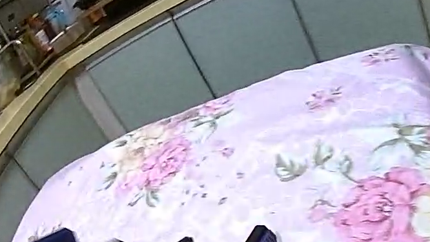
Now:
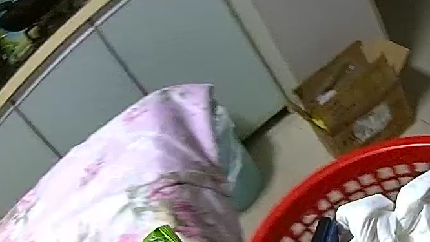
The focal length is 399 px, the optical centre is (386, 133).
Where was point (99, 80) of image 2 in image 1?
[268, 20]
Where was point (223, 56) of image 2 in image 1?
[396, 33]
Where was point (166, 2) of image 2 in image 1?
out of view
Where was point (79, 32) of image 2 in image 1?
out of view
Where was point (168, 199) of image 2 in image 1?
out of view
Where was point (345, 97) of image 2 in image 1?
out of view
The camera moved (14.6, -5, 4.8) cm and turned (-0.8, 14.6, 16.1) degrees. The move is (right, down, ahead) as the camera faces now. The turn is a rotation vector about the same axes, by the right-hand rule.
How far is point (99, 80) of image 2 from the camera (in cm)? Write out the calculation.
In image 1: (268, 20)
Lens distortion: too large to triangulate
Depth by eye ≈ 95.9 cm
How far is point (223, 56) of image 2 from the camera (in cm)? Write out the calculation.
In image 1: (396, 33)
Lens distortion: too large to triangulate
Depth by eye ≈ 120.9 cm
